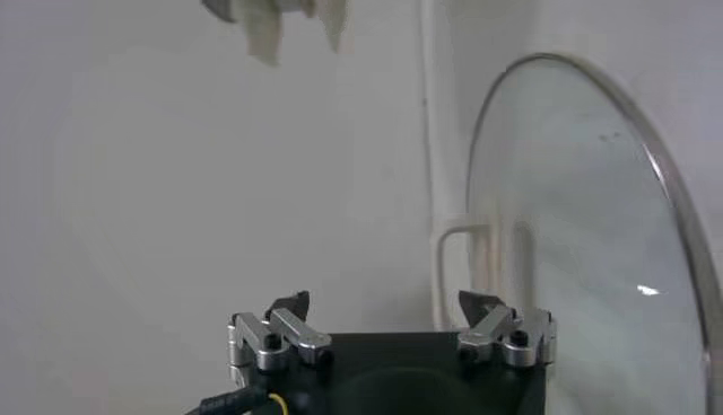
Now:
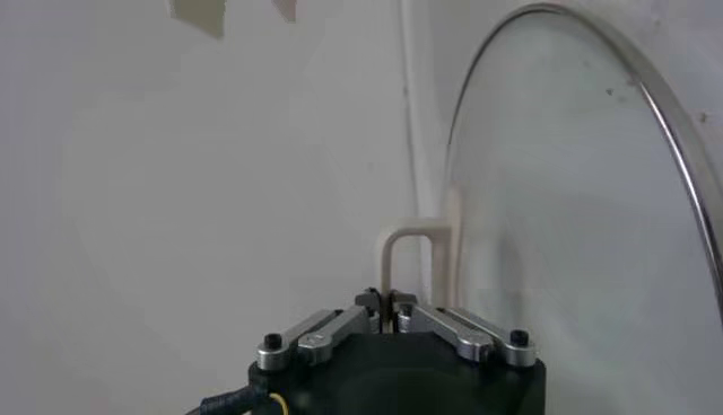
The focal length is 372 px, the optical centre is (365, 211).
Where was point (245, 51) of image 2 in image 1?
[277, 63]
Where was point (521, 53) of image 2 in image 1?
[533, 89]
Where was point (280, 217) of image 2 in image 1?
[305, 215]
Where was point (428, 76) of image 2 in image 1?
[448, 92]
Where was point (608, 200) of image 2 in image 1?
[597, 211]
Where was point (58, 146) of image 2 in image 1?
[105, 147]
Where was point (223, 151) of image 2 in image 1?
[254, 154]
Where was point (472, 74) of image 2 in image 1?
[491, 99]
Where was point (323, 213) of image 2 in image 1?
[345, 213]
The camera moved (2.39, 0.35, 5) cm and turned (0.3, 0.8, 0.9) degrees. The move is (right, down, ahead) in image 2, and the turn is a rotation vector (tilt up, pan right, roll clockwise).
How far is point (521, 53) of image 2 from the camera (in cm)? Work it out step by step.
Match in image 1: (533, 89)
Lens distortion: small
With the camera's turn undone = (533, 89) rotated by (-0.3, -0.8, -0.9) degrees = (525, 89)
Disparity in y = 89 - 53 = 36 px
Pixels from centre = 89 - 211 = -122 px
Depth = (focal length · move down - pixels from centre · move ahead) / disparity = (372 · 0.35 - (-122) · 5) / 36 = (130.2 - (-610)) / 36 = 740.2 / 36 = 20.6 cm
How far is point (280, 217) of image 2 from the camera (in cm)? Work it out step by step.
Match in image 1: (305, 215)
Lens distortion: small
With the camera's turn undone = (305, 215) rotated by (-0.3, -0.8, -0.9) degrees = (300, 218)
Disparity in x = 300 - 280 = 20 px
Pixels from centre = 300 - 365 = -65 px
Depth = (focal length · move right - pixels from centre · move ahead) / disparity = (372 · 2.39 - (-65) · 5) / 20 = (889.08 - (-325)) / 20 = 1214.08 / 20 = 60.7 cm
